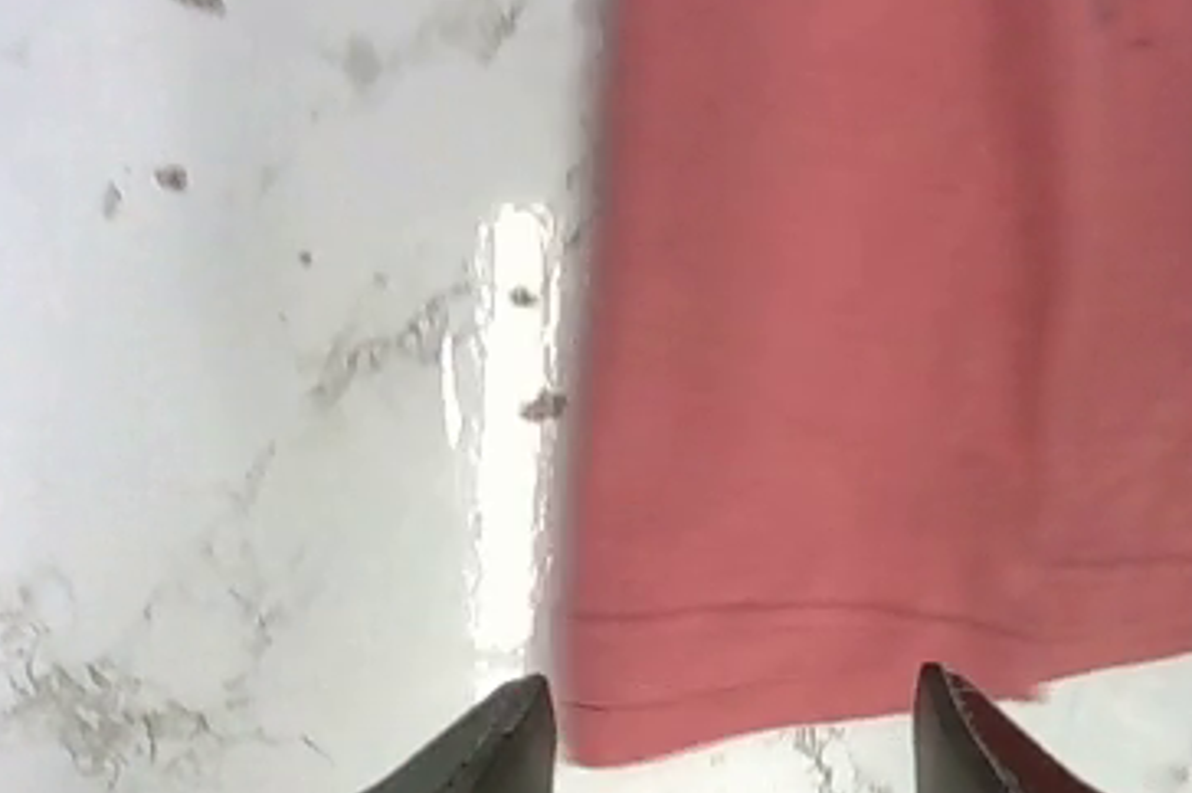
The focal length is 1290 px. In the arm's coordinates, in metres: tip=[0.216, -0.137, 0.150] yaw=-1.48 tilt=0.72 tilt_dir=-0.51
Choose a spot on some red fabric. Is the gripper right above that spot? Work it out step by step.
Red fabric: at (1003, 37)
Spot straight below the gripper: (432, 443)
Error right in the picture ≈ 0.142 m
Error up in the picture ≈ 0.084 m
Picture right, in the arm's axes = (cos(yaw), sin(yaw)) = (cos(-1.48), sin(-1.48)) = (0.091, -0.996)
Picture up, in the arm's axes = (-sin(yaw), cos(yaw)) = (0.996, 0.091)
Move = error right · picture right + error up · picture up = 0.142 · (0.091, -0.996) + 0.084 · (0.996, 0.091) = (0.097, -0.134) m
Goal = tip + move = (0.216, -0.137) + (0.097, -0.134) = (0.313, -0.271) m
Length of the move = √(0.097² + (-0.134)²) = 0.165 m
Lined up (within 0.02 m)? 0.165 ≥ 0.02, so no
